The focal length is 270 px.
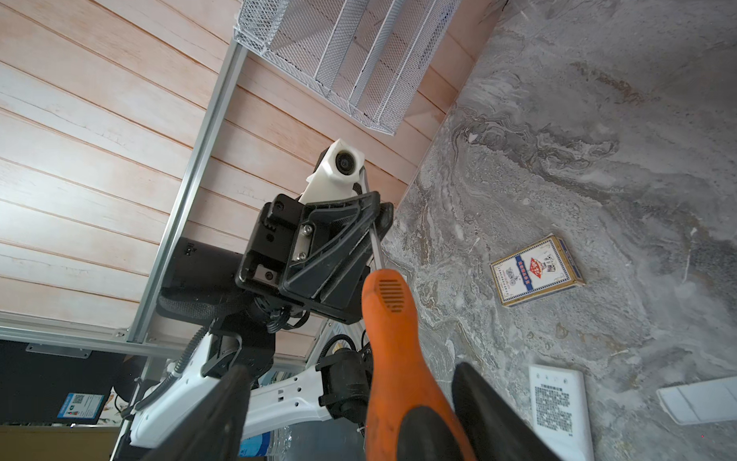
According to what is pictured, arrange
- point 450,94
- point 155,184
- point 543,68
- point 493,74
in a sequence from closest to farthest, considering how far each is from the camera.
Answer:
point 543,68, point 155,184, point 493,74, point 450,94

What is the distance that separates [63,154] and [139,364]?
0.508 meters

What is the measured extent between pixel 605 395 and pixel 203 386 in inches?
16.13

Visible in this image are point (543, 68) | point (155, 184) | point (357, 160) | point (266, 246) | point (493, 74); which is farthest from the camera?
point (493, 74)

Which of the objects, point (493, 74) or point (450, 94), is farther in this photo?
point (450, 94)

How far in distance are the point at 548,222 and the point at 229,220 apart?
1.900 ft

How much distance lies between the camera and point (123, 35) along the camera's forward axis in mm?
403

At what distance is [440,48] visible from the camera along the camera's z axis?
619mm

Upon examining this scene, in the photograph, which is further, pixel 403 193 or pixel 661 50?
pixel 403 193

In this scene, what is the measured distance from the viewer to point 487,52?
572 mm

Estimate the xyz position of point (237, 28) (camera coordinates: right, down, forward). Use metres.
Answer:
(-0.180, -0.258, 0.350)

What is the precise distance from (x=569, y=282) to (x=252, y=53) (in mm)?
589

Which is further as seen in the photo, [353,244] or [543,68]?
[543,68]

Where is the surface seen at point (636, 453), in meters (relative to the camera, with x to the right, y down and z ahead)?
(0.236, 0.184, 0.261)

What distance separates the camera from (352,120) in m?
0.597

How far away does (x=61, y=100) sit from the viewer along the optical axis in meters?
0.401

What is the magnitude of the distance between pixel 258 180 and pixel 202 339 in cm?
34.8

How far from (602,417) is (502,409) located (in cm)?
31.2

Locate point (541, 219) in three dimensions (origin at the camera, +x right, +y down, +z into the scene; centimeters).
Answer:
(23.4, -1.5, 38.6)

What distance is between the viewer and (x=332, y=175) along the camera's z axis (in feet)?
0.772

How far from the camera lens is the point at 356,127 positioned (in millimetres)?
606

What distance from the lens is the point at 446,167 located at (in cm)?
56.5

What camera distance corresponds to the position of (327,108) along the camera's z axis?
1.860 ft
